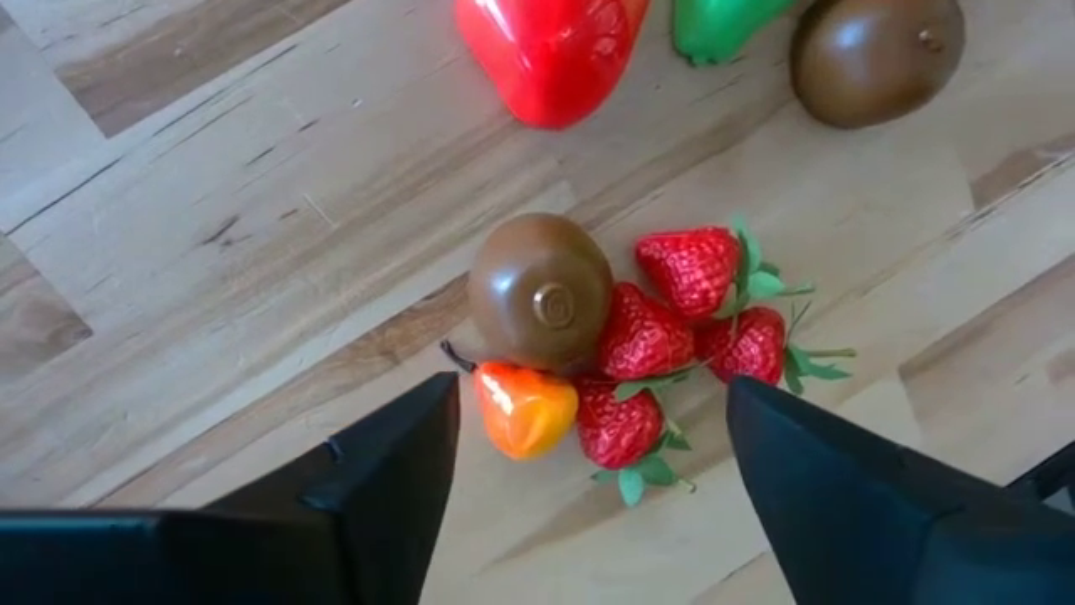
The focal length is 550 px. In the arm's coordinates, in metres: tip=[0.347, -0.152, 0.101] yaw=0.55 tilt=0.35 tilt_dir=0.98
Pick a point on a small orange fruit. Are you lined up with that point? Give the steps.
Small orange fruit: pixel (523, 409)
Where the gripper would land: (513, 333)
Gap right in the image ≈ 0.003 m
Gap up in the image ≈ -0.025 m
Image right, in the arm's axes = (cos(yaw), sin(yaw)) = (cos(0.55), sin(0.55)) = (0.853, 0.523)
Image up, in the arm's axes = (-sin(yaw), cos(yaw)) = (-0.523, 0.853)
Move = gap right · image right + gap up · image up = 0.003 · (0.853, 0.523) + (-0.025) · (-0.523, 0.853) = (0.016, -0.020) m
Goal = tip + move = (0.347, -0.152) + (0.016, -0.020) = (0.363, -0.172) m
Distance to move = √(0.016² + (-0.020)²) = 0.026 m
Lined up (within 0.02 m)? 0.026 ≥ 0.02, so no
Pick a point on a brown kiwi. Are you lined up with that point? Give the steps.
Brown kiwi: pixel (538, 291)
Where the gripper would land: (513, 333)
Gap right in the image ≈ 0.008 m
Gap up in the image ≈ 0.013 m
Image right, in the arm's axes = (cos(yaw), sin(yaw)) = (cos(0.55), sin(0.55)) = (0.853, 0.523)
Image up, in the arm's axes = (-sin(yaw), cos(yaw)) = (-0.523, 0.853)
Move = gap right · image right + gap up · image up = 0.008 · (0.853, 0.523) + 0.013 · (-0.523, 0.853) = (0.000, 0.015) m
Goal = tip + move = (0.347, -0.152) + (0.000, 0.015) = (0.347, -0.137) m
Distance to move = √(0.000² + 0.015²) = 0.015 m
Lined up (within 0.02 m)? 0.015 < 0.02, so yes
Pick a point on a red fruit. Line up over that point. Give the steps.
Red fruit: pixel (555, 56)
Where the gripper would land: (513, 333)
Gap right in the image ≈ 0.014 m
Gap up in the image ≈ 0.080 m
Image right, in the arm's axes = (cos(yaw), sin(yaw)) = (cos(0.55), sin(0.55)) = (0.853, 0.523)
Image up, in the arm's axes = (-sin(yaw), cos(yaw)) = (-0.523, 0.853)
Move = gap right · image right + gap up · image up = 0.014 · (0.853, 0.523) + 0.080 · (-0.523, 0.853) = (-0.030, 0.076) m
Goal = tip + move = (0.347, -0.152) + (-0.030, 0.076) = (0.317, -0.076) m
Distance to move = √((-0.030)² + 0.076²) = 0.082 m
Lined up already (within 0.02 m)? 0.082 ≥ 0.02, so no
